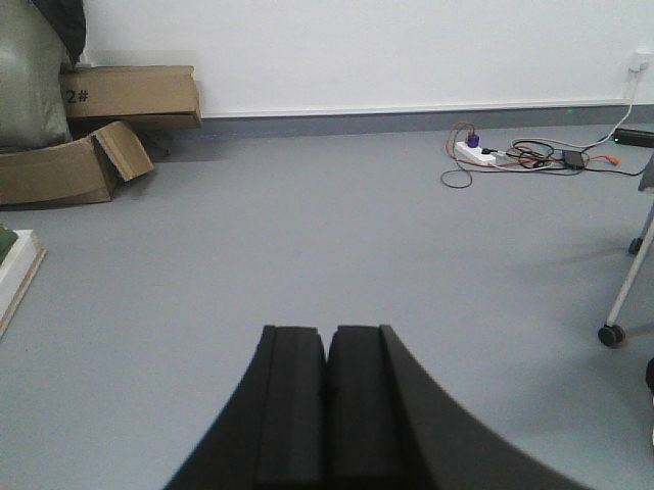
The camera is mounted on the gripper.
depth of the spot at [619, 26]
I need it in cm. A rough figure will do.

About 239 centimeters

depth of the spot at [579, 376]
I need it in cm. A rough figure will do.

About 129 centimeters

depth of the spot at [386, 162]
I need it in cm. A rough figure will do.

About 228 centimeters

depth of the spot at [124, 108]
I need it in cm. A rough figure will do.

About 201 centimeters

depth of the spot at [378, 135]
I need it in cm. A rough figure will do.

About 253 centimeters

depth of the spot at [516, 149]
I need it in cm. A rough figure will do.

About 241 centimeters

